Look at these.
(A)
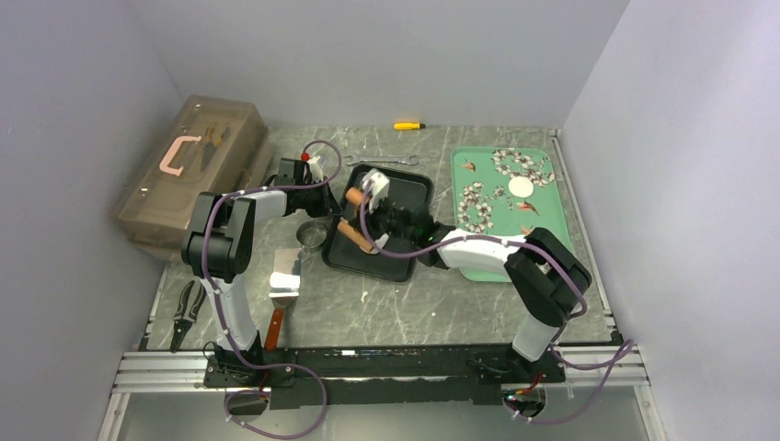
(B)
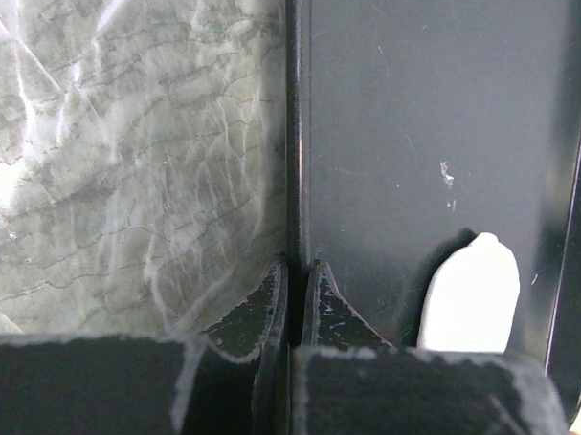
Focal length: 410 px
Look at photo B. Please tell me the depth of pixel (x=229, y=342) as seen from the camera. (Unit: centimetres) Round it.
about 8 cm

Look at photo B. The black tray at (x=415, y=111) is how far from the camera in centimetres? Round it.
about 17 cm

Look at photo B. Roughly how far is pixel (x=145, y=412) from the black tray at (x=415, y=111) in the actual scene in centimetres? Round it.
about 17 cm

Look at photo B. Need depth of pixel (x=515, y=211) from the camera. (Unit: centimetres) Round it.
about 23 cm

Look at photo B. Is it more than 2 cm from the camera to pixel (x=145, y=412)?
yes

